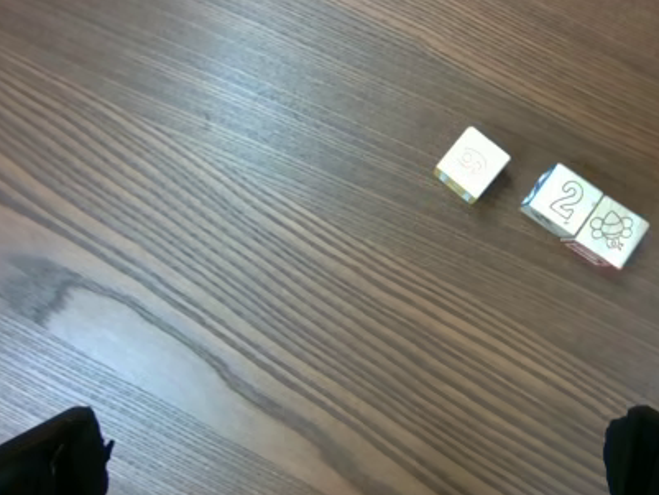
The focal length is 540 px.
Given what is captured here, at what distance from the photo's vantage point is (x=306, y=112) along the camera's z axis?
0.336 metres

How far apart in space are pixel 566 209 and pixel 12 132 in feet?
1.154

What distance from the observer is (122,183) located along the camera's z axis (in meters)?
0.352

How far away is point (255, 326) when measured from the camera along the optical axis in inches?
13.29

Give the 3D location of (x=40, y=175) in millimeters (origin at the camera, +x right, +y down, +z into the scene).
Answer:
(-188, -47, 360)

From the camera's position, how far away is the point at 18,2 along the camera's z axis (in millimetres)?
365

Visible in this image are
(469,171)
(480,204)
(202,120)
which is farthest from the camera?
(202,120)

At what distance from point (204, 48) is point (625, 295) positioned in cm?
30.2

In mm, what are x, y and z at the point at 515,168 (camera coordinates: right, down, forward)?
(113, -48, 317)

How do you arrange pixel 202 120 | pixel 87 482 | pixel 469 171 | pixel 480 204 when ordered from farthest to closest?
pixel 202 120 > pixel 480 204 > pixel 469 171 > pixel 87 482

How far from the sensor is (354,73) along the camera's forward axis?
1.091 feet

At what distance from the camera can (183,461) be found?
1.123 ft

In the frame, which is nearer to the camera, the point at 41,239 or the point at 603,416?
the point at 603,416

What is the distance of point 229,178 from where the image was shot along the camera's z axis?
0.342 m

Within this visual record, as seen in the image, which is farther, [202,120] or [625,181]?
[202,120]

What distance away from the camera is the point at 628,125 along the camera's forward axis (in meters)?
0.308

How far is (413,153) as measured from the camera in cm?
32.6

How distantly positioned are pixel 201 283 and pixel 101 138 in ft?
0.378

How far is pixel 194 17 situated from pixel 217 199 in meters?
0.119

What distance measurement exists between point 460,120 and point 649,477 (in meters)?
0.267

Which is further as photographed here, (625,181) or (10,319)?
(10,319)

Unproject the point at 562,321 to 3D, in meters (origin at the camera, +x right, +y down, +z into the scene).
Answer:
(0.140, 0.044, 0.311)

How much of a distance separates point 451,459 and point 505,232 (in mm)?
141
